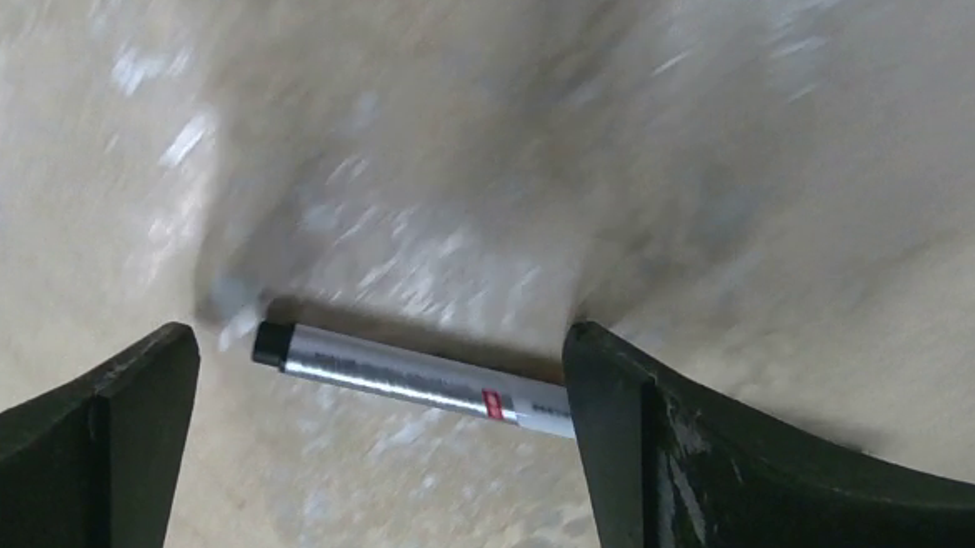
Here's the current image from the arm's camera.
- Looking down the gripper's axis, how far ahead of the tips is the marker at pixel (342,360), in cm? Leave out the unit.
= 0.8
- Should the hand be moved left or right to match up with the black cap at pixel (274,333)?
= left
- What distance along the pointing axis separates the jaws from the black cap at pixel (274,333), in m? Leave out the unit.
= 0.012
